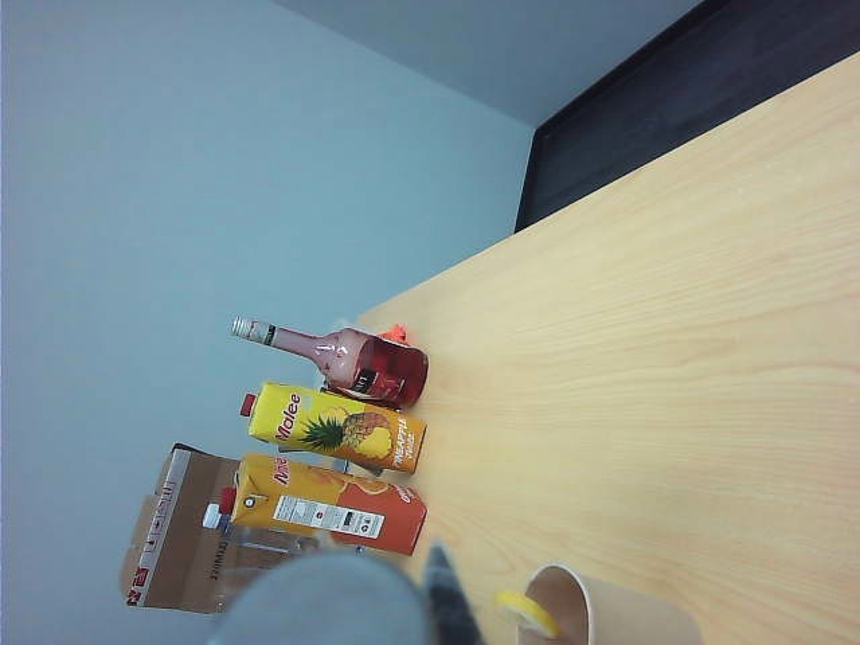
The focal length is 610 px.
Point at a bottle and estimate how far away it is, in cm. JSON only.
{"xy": [350, 360], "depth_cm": 88.0}
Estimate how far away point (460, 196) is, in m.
2.09
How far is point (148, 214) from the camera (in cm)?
157.2
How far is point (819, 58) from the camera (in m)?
1.25
